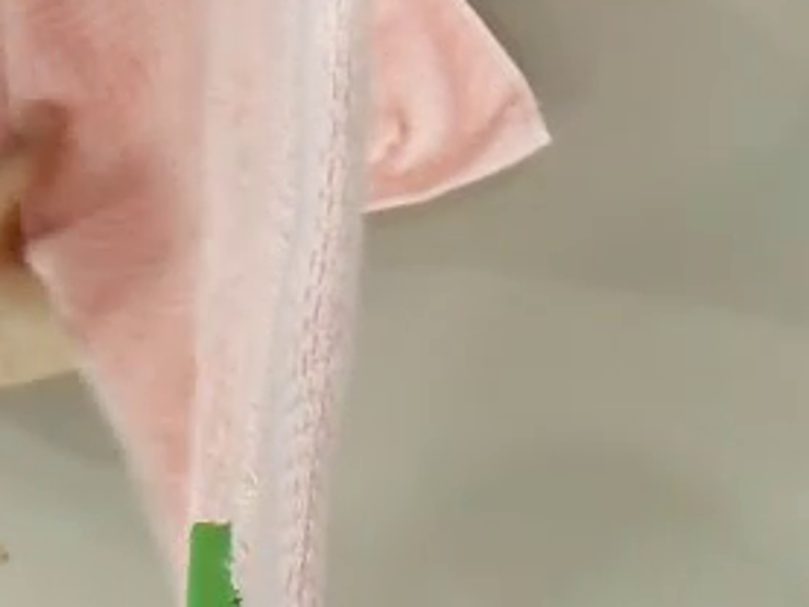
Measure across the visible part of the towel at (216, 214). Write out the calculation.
Actual size ≈ 23.6 cm
Opposite edges: (37, 270), (536, 116)
Apparent size = sqrt((536 - 37)^2 + (270 - 116)^2) = 522 px
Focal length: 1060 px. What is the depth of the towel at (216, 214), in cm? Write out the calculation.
Distance = focal length * actual size / apparent size = 1060 * 23.6 / 522 = 47.9 cm
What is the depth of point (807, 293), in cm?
46.6
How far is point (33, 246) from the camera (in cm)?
46.9
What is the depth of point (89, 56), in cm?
48.3
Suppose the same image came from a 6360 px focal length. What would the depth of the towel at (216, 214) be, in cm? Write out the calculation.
Distance = focal length * actual size / apparent size = 6360 * 23.6 / 522 = 287.5 cm
